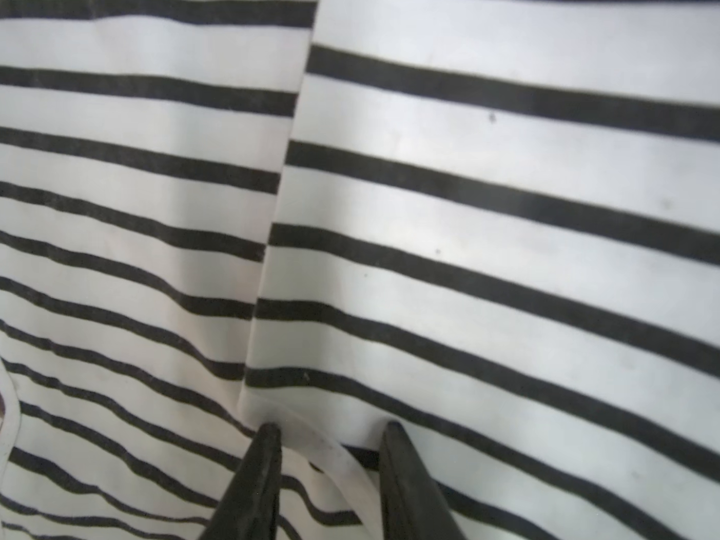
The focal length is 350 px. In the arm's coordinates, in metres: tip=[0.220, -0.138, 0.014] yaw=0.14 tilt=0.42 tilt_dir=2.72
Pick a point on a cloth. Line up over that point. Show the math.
Cloth: at (326, 188)
Where the gripper would land: (333, 432)
Gap right in the image ~ -0.001 m
Gap up in the image ~ 0.065 m
Image right, in the arm's axes = (cos(yaw), sin(yaw)) = (cos(0.14), sin(0.14)) = (0.990, 0.140)
Image up, in the arm's axes = (-sin(yaw), cos(yaw)) = (-0.140, 0.990)
Move = gap right * image right + gap up * image up = -0.001 * (0.990, 0.140) + 0.065 * (-0.140, 0.990) = (-0.010, 0.064) m
New position = tip + move = (0.220, -0.138) + (-0.010, 0.064) = (0.210, -0.074) m
Length of the move = sqrt((-0.010)**2 + 0.064**2) = 0.065 m
Lined up to begin with (within 0.02 m)? 0.065 >= 0.02, so no
